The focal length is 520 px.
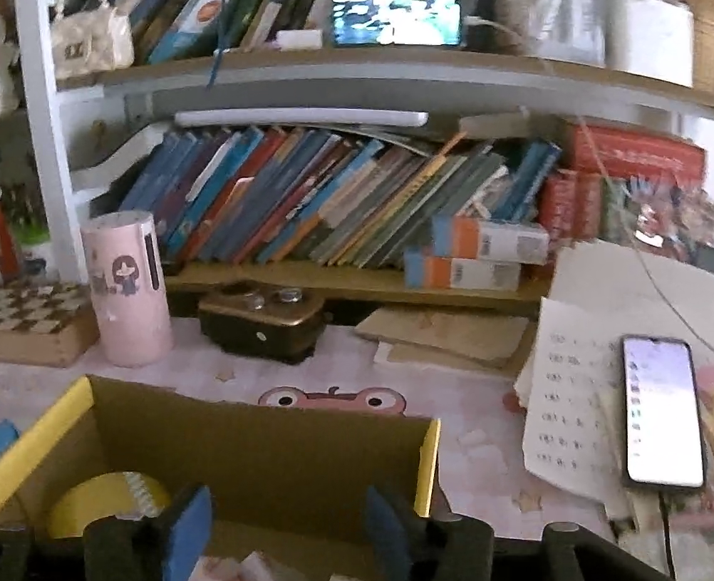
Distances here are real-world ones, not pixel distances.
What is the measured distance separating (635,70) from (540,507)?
0.466 metres

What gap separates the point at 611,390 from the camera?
431 mm

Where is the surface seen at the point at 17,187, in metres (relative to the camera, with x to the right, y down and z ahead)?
(-0.596, -0.206, 0.808)

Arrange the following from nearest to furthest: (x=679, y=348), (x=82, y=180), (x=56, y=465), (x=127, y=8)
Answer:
(x=56, y=465) → (x=679, y=348) → (x=127, y=8) → (x=82, y=180)

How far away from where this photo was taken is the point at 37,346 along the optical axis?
0.543 meters

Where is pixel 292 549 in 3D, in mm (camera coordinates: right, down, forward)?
(-41, 175, 329)

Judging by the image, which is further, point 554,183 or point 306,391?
point 554,183

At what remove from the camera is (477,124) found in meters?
0.665

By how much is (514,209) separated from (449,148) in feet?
0.380

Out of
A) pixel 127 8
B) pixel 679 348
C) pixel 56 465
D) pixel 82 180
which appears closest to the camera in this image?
pixel 56 465

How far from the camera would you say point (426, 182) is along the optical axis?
667 millimetres

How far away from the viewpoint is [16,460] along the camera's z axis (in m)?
0.252

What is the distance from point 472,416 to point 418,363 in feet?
0.339

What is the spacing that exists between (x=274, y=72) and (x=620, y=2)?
1.445 ft

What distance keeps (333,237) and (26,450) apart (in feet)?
1.671

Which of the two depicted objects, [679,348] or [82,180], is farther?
[82,180]

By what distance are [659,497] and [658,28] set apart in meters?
0.482

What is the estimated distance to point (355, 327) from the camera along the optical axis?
0.647m

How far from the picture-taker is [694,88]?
0.512 metres

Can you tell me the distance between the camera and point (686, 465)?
1.145ft

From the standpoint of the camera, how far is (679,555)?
0.964ft

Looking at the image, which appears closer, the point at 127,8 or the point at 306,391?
the point at 306,391

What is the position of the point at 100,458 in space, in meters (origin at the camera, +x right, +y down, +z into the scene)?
(-0.183, 0.118, 0.338)
